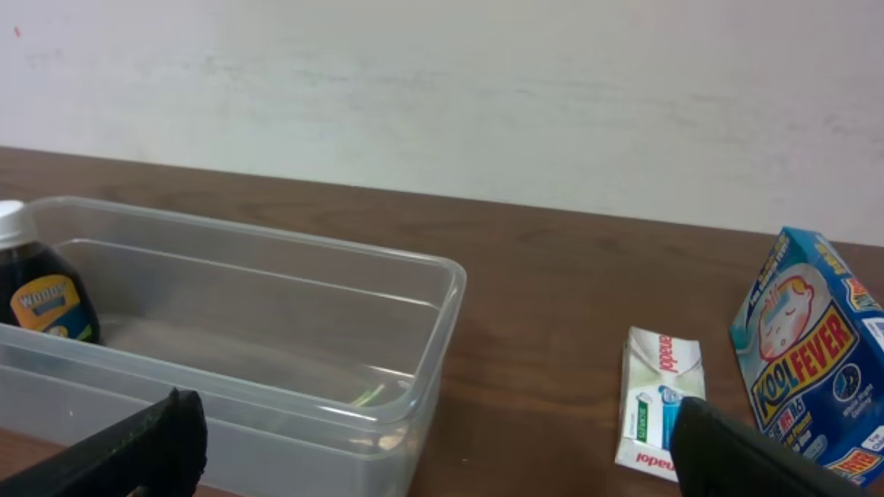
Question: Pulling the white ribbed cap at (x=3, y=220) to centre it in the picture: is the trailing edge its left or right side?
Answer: left

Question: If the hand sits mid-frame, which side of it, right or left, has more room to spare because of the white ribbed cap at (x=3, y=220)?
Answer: right

